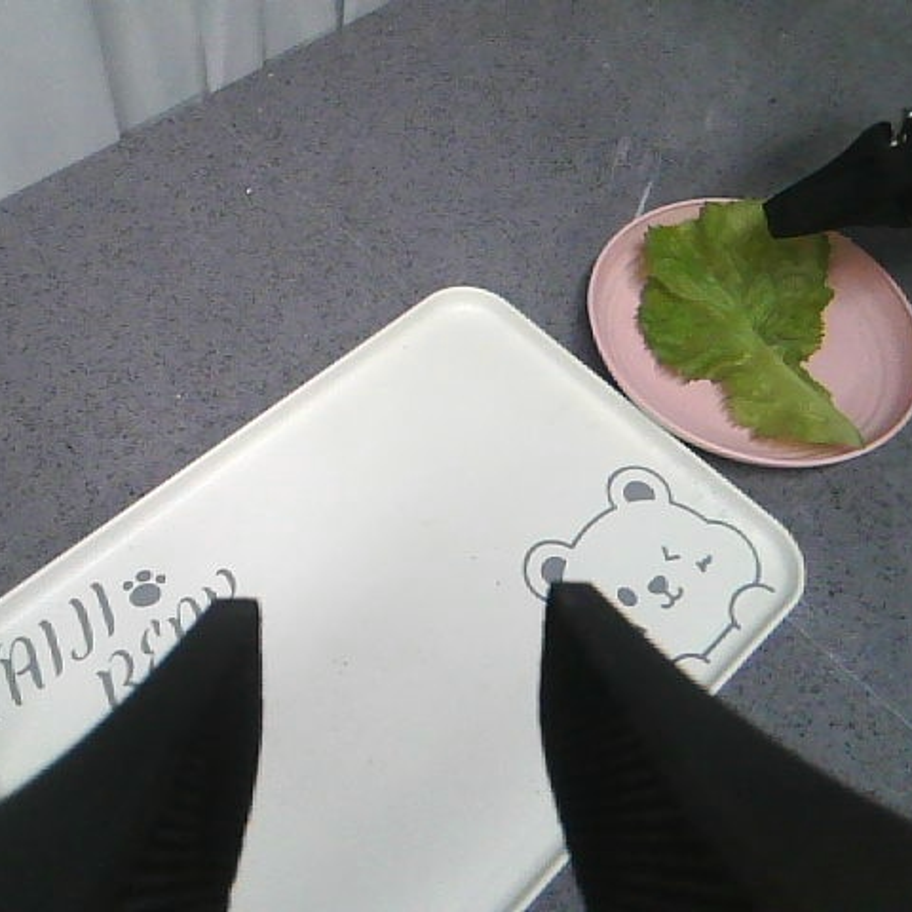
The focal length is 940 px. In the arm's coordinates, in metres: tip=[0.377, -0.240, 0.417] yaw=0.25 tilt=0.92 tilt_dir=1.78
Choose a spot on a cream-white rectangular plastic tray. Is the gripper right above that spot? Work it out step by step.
Cream-white rectangular plastic tray: pixel (399, 512)
Spot straight below the gripper: (338, 888)
Error right in the image ≈ 0.027 m
Error up in the image ≈ 0.180 m
Image right, in the arm's axes = (cos(yaw), sin(yaw)) = (cos(0.25), sin(0.25)) = (0.969, 0.247)
Image up, in the arm's axes = (-sin(yaw), cos(yaw)) = (-0.247, 0.969)
Move = error right * image right + error up * image up = 0.027 * (0.969, 0.247) + 0.180 * (-0.247, 0.969) = (-0.018, 0.181) m
New position = tip + move = (0.377, -0.240) + (-0.018, 0.181) = (0.359, -0.059) m
Length of the move = sqrt((-0.018)^2 + 0.181^2) = 0.182 m
Lined up (within 0.02 m)? 0.182 >= 0.02, so no
